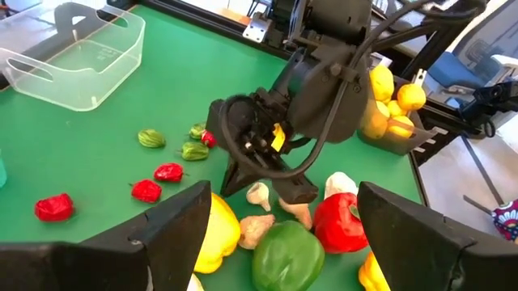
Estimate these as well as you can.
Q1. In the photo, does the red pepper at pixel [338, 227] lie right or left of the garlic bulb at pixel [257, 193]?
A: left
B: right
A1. B: right

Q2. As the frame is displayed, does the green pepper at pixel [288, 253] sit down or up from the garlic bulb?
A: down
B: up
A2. A: down

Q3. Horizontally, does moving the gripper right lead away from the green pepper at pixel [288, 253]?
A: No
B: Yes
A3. A: No

